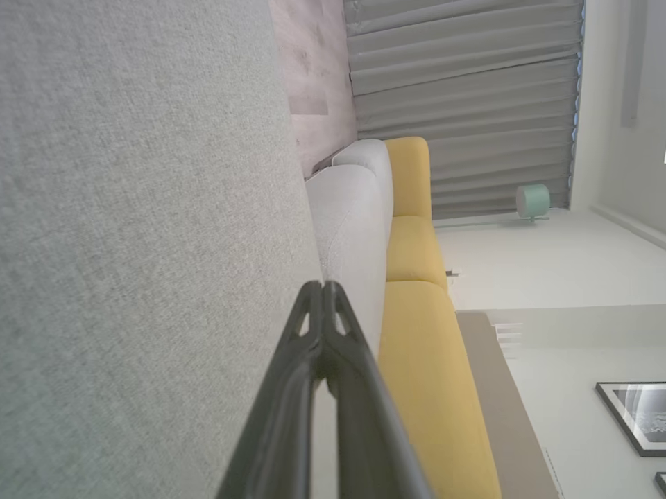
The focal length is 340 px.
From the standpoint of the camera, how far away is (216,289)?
18.2cm

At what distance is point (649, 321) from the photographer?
176.7 centimetres

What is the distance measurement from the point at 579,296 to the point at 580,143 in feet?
6.533

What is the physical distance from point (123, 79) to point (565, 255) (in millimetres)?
2946

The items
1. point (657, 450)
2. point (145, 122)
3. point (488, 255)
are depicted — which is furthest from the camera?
point (488, 255)

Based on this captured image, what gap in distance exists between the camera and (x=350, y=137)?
3126 millimetres

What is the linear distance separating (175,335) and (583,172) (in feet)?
13.278

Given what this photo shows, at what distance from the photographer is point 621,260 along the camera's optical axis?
227.2 cm

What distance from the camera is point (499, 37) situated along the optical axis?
3.131m

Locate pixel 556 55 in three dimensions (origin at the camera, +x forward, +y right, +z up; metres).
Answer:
(3.102, 2.004, 1.740)

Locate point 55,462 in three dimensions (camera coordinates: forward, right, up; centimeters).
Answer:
(9.6, -8.7, -6.7)

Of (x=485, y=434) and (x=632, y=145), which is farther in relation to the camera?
(x=632, y=145)

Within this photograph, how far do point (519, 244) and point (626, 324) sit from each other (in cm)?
109.8

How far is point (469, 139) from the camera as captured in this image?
348.4cm

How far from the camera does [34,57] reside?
10.0 cm

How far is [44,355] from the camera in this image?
0.097 metres

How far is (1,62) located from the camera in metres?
0.091

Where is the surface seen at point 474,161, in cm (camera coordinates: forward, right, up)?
(354.8, 144.5, 90.2)

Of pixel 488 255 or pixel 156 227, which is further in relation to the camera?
pixel 488 255

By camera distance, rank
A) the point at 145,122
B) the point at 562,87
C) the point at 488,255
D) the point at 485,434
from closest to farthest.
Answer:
the point at 145,122
the point at 485,434
the point at 488,255
the point at 562,87

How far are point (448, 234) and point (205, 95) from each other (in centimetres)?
334.4

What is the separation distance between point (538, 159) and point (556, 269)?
1.627 meters
